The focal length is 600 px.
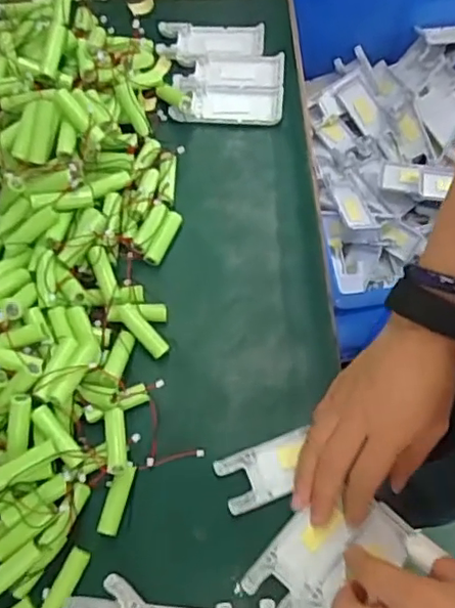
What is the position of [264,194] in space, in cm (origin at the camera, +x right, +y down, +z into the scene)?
(3.3, -9.4, 53.4)

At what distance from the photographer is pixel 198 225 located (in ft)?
1.766

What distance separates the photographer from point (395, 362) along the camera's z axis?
405mm

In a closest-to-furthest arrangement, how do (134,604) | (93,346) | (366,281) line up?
(134,604), (93,346), (366,281)

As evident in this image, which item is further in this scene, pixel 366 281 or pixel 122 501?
pixel 366 281

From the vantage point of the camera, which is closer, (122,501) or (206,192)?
(122,501)

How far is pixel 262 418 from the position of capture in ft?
1.517

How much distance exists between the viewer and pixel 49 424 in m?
0.426

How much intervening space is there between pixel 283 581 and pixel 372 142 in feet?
1.846

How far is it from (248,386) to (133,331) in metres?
0.102

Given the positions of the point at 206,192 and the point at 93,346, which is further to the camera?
the point at 206,192

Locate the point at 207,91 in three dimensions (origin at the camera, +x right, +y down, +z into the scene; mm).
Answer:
(-19, -204, 594)

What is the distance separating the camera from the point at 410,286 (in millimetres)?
415

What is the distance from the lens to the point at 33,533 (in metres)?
0.405

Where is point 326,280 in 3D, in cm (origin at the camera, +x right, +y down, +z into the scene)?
(8.5, -1.9, 51.6)

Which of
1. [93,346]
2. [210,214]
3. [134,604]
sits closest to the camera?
[134,604]

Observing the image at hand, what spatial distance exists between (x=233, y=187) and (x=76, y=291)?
176mm

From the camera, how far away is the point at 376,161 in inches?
30.52

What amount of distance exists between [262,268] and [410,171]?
1.092ft

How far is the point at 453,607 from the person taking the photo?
12.97 inches

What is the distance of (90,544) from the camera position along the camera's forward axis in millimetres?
423

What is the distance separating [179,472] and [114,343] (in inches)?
4.54

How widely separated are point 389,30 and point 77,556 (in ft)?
2.337
